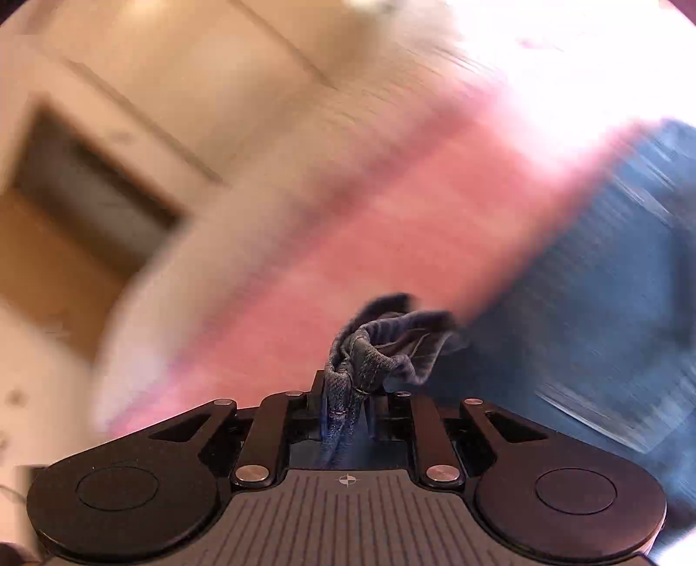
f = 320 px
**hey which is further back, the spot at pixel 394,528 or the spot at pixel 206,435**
the spot at pixel 206,435

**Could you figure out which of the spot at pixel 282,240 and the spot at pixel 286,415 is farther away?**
the spot at pixel 282,240

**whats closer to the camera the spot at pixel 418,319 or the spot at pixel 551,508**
the spot at pixel 551,508

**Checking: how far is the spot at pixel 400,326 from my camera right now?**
0.107 meters

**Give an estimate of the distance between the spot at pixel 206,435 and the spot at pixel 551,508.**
0.078 meters

